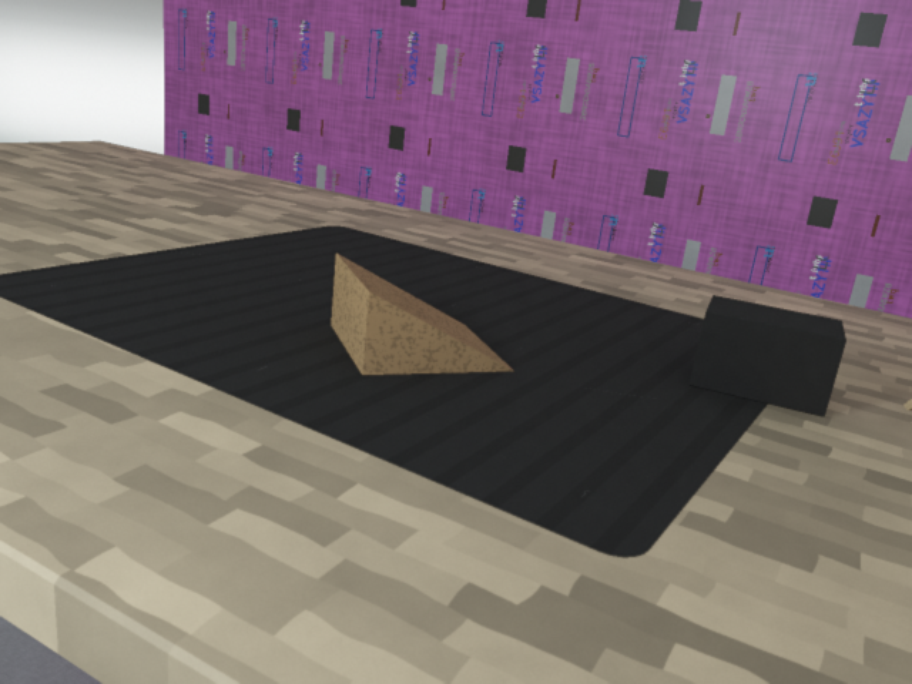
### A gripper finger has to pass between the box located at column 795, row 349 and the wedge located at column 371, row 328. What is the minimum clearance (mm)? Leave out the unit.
102

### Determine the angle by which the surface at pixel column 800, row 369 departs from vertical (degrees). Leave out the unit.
0

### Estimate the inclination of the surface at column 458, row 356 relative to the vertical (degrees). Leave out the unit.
0

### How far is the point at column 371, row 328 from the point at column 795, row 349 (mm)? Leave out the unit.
230

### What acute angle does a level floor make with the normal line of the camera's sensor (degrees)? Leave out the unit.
19

